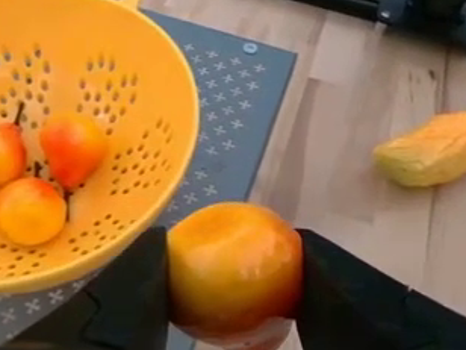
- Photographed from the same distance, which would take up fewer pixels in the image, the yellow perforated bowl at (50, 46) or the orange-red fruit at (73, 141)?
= the orange-red fruit
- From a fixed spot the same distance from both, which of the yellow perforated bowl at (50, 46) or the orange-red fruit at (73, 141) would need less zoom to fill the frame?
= the yellow perforated bowl
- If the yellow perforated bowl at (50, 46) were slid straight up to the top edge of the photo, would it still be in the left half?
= yes
